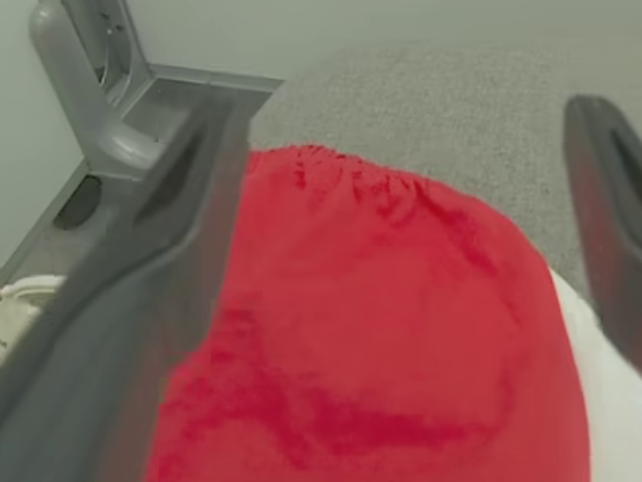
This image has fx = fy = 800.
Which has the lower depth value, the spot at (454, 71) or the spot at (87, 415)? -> spot at (87, 415)
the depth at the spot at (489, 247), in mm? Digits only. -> 265
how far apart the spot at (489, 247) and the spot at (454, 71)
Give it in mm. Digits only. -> 149
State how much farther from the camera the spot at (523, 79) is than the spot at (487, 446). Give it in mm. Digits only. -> 144
